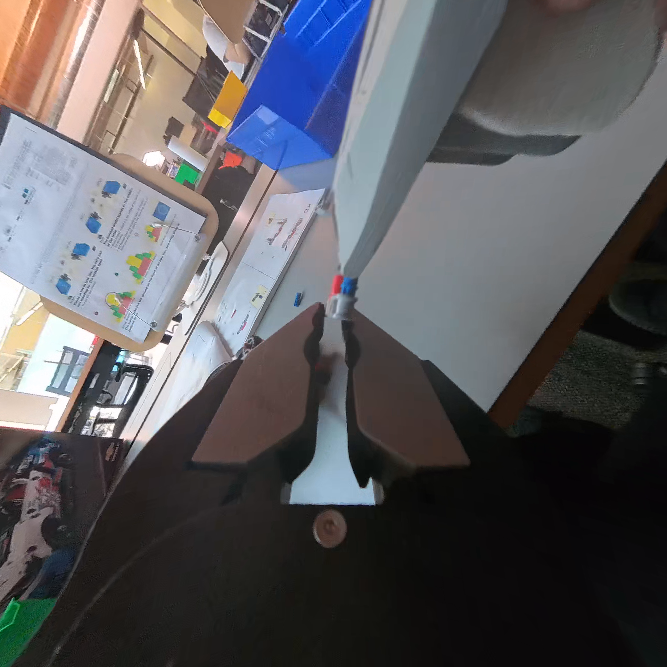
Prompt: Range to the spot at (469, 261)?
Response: 0.169 meters

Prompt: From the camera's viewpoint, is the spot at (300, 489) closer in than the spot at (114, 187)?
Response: Yep

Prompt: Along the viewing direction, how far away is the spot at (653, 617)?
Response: 0.132 meters

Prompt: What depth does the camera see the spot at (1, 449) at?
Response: 0.586 meters

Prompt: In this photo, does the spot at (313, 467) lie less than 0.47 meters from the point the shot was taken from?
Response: Yep

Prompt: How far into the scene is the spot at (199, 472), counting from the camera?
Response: 0.062 meters

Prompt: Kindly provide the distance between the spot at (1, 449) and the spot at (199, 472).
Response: 0.872 meters

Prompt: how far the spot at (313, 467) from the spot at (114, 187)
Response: 0.638 meters

